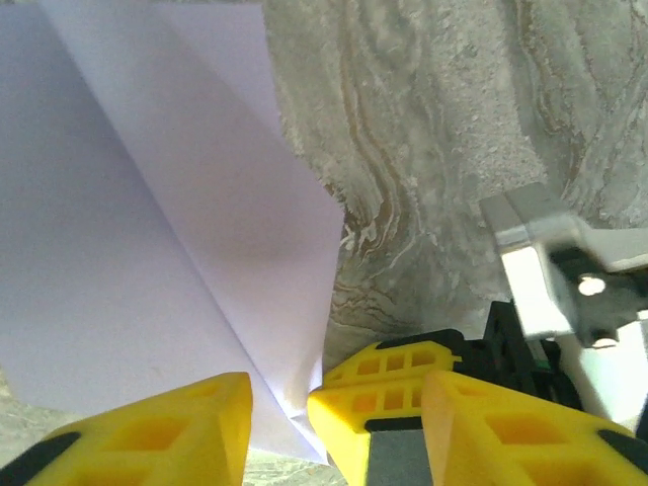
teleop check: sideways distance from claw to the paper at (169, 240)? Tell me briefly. About 5 cm left.
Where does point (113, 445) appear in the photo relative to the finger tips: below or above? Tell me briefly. Point (113, 445) appears below the finger tips in the photo.
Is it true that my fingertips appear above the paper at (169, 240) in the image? No.
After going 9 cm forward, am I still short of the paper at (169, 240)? no
